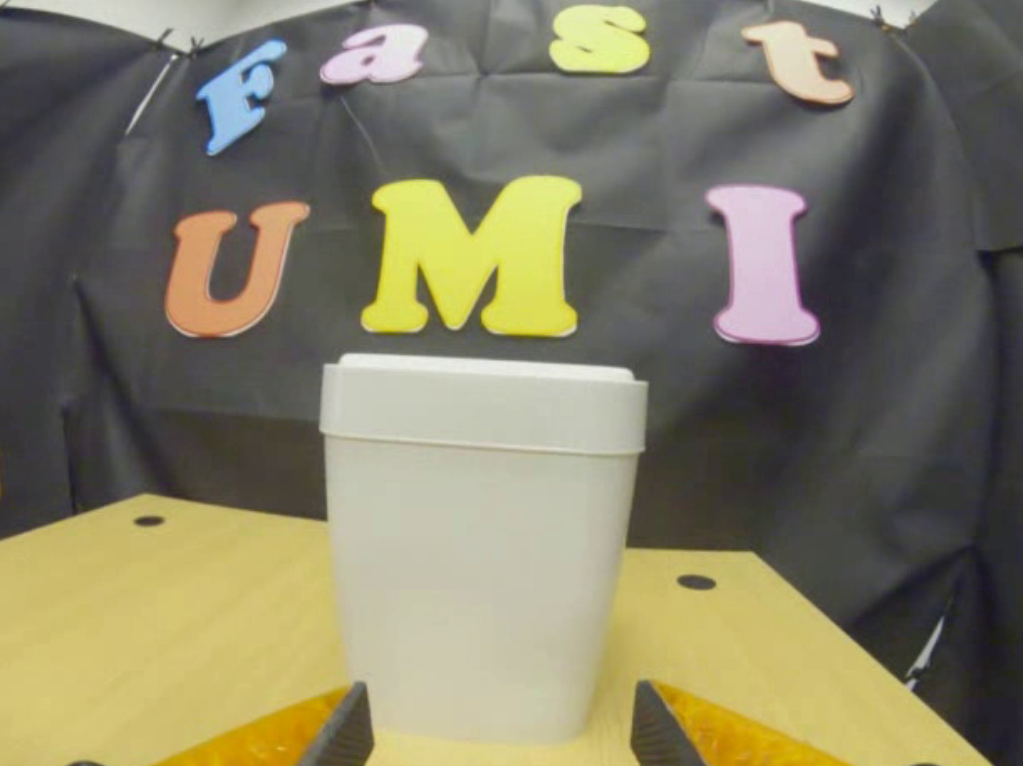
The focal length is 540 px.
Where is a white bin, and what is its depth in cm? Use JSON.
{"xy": [480, 448], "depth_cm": 29.9}
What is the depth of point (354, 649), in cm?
34.0
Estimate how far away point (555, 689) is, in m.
0.340
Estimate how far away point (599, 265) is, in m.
0.758
